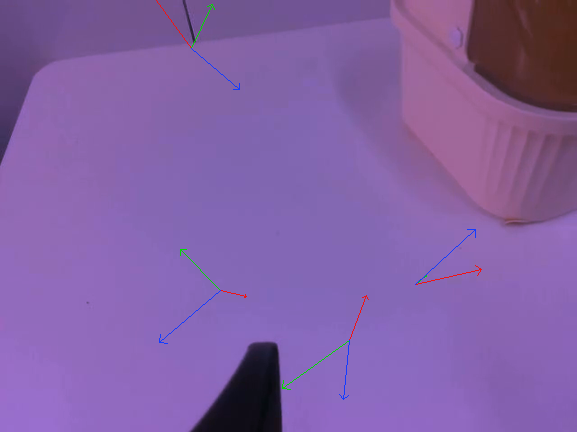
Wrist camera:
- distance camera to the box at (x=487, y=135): 44.8 centimeters
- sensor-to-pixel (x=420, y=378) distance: 41.1 centimeters
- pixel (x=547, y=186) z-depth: 45.9 centimeters
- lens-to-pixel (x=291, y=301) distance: 46.5 centimeters
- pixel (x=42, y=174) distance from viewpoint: 60.3 centimeters
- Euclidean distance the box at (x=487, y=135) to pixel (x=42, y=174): 45.4 centimeters
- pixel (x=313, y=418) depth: 39.8 centimeters
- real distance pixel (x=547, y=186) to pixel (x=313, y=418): 26.6 centimeters
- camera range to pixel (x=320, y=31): 75.0 centimeters
